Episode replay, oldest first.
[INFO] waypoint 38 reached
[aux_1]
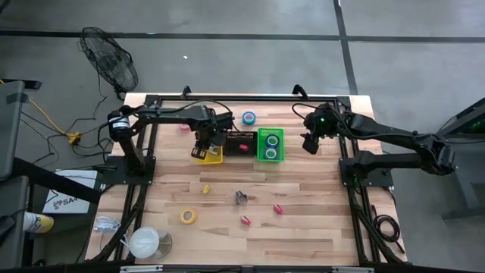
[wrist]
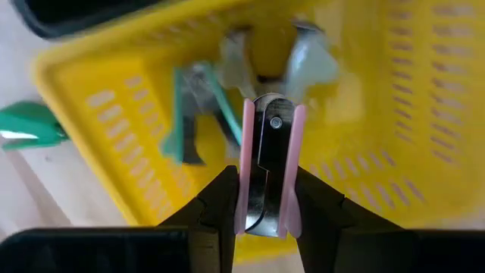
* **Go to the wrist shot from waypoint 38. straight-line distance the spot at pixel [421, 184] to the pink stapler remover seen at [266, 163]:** 0.097 m
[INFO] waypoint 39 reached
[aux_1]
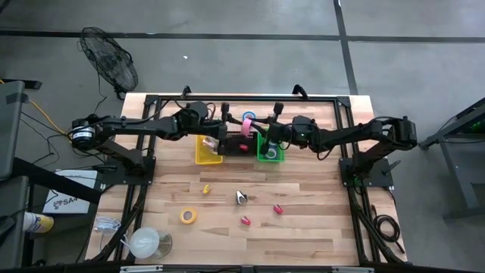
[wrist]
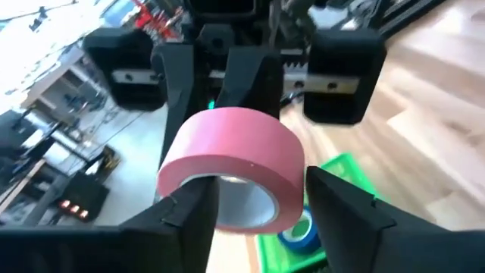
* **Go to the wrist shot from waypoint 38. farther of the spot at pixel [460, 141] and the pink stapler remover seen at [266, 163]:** the spot at pixel [460, 141]
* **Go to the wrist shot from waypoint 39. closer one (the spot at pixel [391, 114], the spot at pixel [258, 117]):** the spot at pixel [258, 117]
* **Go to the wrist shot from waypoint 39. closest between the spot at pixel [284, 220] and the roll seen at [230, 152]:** the roll seen at [230, 152]
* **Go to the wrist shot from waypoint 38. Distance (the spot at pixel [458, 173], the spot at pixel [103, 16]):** 0.160 m
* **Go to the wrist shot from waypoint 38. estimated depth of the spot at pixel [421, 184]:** 0.128 m
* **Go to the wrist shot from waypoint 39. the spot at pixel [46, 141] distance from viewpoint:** 3.358 m
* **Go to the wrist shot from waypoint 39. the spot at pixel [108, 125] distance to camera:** 4.410 m
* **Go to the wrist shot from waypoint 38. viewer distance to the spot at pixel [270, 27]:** 0.126 m
